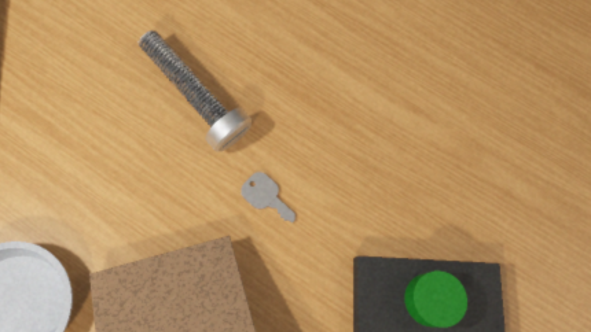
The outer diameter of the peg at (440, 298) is 3.0 cm.
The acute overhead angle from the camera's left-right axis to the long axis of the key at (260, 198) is 41 degrees.
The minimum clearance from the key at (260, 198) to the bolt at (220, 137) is 2.4 cm.
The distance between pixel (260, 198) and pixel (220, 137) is 4.7 cm.
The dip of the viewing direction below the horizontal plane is 74 degrees.
